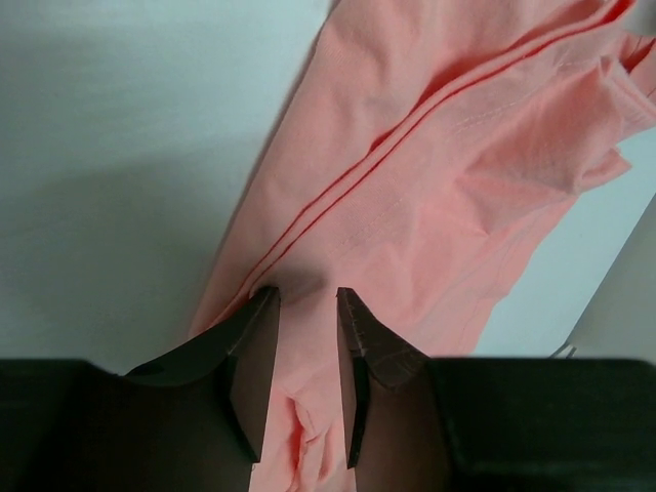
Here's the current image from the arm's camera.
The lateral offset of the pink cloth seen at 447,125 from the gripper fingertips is 0.051 m right.
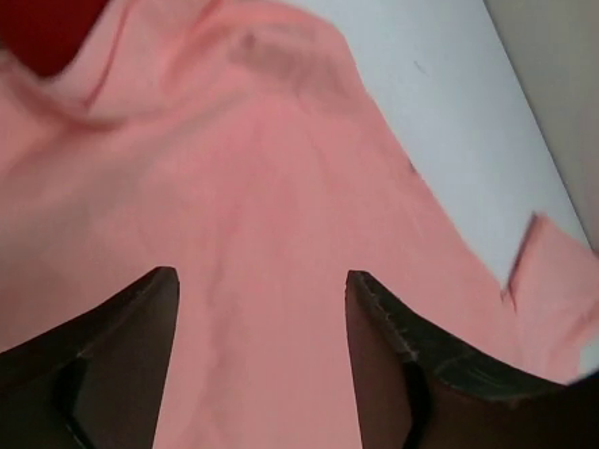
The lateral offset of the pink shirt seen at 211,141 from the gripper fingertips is 0.026 m left.
